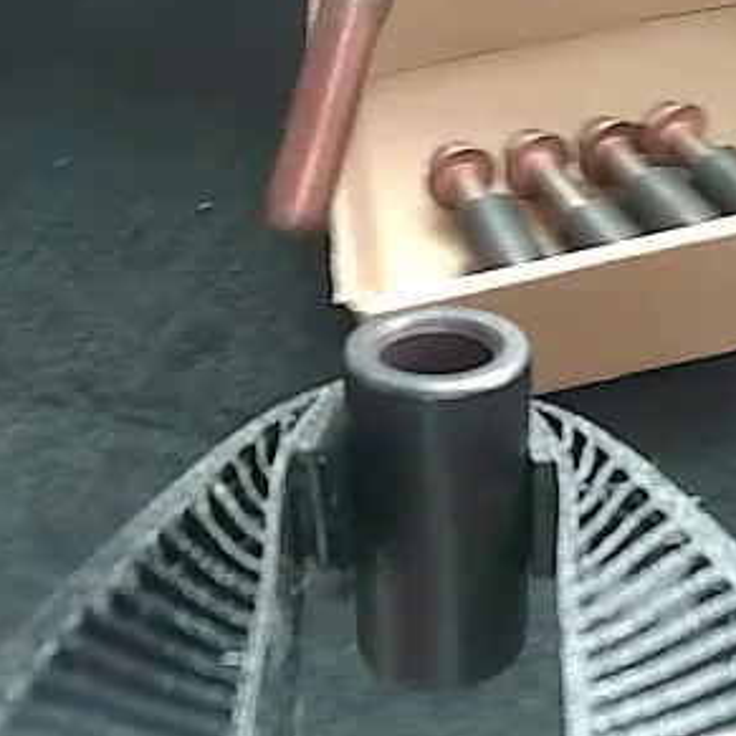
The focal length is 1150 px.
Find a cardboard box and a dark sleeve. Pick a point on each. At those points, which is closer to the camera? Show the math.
Cardboard box: pixel (681, 289), depth ≈ 26.0 cm
Dark sleeve: pixel (433, 517), depth ≈ 12.1 cm
Comparison: 12.1 < 26.0
Closer to the camera: dark sleeve
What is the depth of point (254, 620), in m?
0.097
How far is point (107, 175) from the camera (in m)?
0.377
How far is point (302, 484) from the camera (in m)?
0.120
